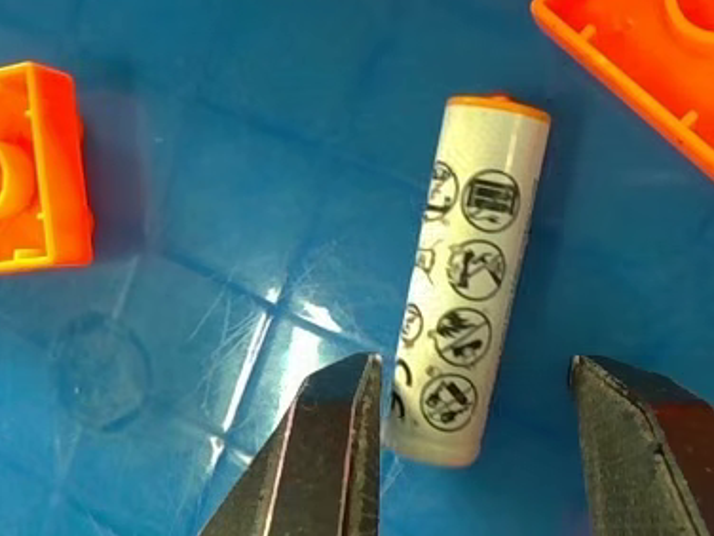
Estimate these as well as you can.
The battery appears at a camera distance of 0.10 m.
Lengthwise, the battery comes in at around 0.05 m.
